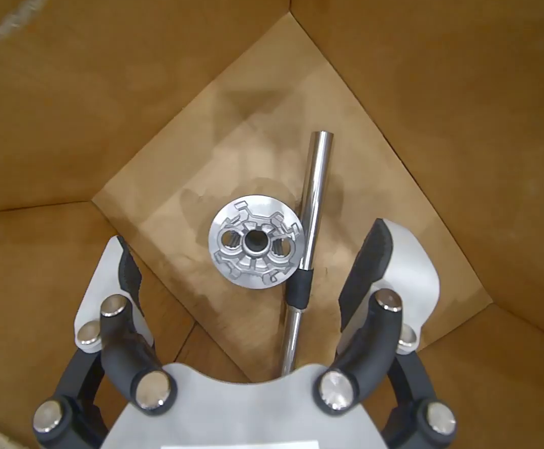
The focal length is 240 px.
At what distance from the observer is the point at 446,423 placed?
7.1 centimetres

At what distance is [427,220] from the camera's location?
0.660ft

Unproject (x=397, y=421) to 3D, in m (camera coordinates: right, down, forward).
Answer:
(0.037, 0.059, 0.075)

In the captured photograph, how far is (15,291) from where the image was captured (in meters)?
0.111

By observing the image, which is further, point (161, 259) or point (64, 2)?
point (161, 259)

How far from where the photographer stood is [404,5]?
9.2 cm

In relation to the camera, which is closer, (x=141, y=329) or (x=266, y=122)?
(x=141, y=329)

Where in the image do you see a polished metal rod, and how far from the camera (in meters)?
(311,208), 0.186 meters

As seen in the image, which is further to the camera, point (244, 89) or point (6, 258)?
point (244, 89)

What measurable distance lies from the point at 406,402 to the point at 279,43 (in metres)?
0.212

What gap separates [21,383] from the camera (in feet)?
0.302

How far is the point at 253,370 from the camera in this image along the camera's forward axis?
9.05 inches

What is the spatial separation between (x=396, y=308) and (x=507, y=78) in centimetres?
8.8

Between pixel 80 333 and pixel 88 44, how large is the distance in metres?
0.109

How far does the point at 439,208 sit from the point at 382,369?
0.162m

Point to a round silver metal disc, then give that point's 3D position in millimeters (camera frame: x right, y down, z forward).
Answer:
[256,248], at (-12, 17, 163)

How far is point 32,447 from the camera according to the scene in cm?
8.2

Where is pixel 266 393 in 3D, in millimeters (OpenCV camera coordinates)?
(-2, 42, 62)

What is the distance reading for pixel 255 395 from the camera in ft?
0.201
